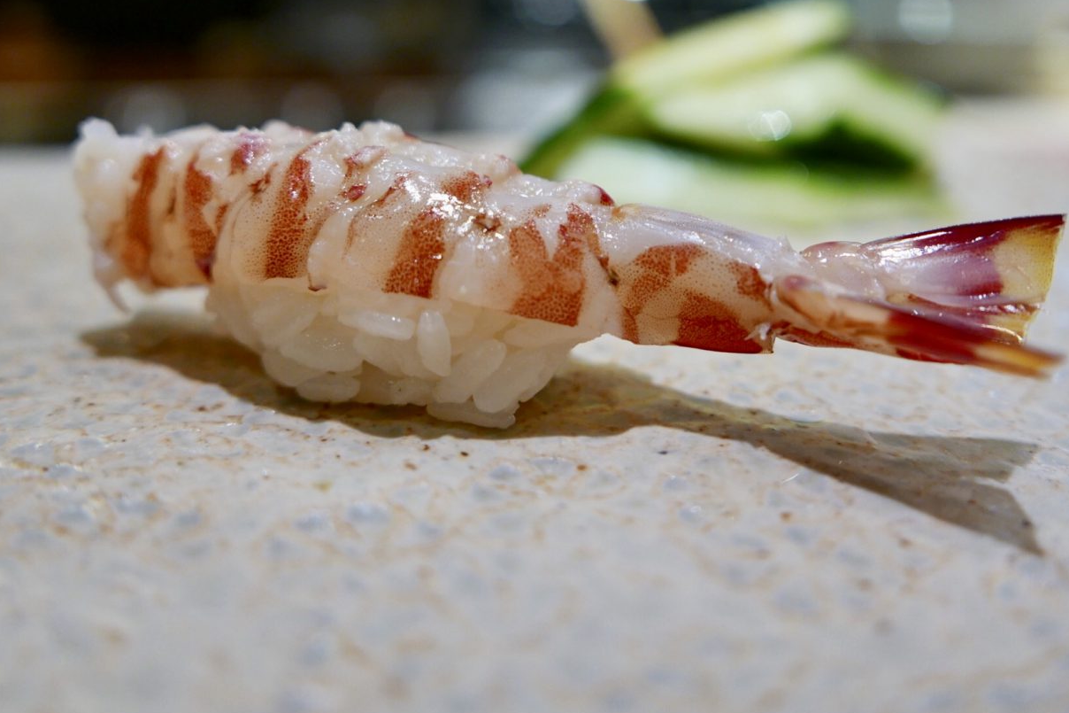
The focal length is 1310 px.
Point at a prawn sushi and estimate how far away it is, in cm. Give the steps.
Location: (510, 270)
Endpoints: (89, 230), (1034, 310)
Size in pixels = sqrt((1034 - 89)**2 + (310 - 230)**2) = 948 px
Actual size ~ 9.1 cm
Depth = focal length * actual size / size in pixels = 1310 * 9.1 / 948 = 12.6 cm
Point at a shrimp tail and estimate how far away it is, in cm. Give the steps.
Location: (943, 296)
Endpoints: (781, 334), (1051, 280)
Size in pixels = sqrt((1051 - 781)**2 + (334 - 280)**2) = 275 px
Actual size ~ 2.4 cm
Depth = focal length * actual size / size in pixels = 1310 * 2.4 / 275 = 11.4 cm
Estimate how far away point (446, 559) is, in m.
0.106
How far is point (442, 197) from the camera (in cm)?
12.7
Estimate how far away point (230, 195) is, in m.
0.136
